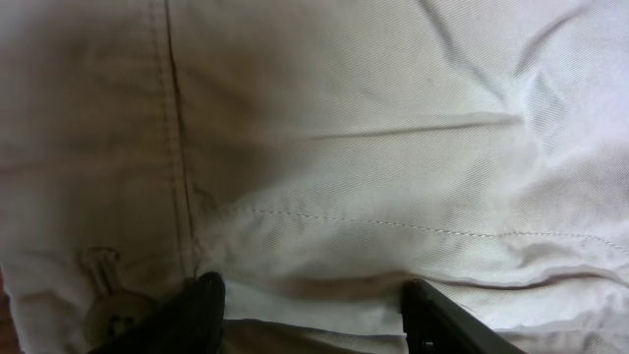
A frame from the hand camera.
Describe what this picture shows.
A close-up of creased, light-coloured cloth with stitched seams and a button, with two dark gripper fingertips at the bottom edge.
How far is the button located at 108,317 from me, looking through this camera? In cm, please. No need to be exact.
9 centimetres
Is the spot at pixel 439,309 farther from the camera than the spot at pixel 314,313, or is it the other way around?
The spot at pixel 314,313
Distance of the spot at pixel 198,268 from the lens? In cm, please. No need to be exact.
9 centimetres
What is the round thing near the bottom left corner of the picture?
It is a button sewn onto the cloth.
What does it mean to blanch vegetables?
Boil briefly, then cool in ice water
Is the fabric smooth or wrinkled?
The fabric is wrinkled, with several creases running across it.
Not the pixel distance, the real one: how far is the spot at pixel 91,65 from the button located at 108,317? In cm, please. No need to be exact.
7 centimetres
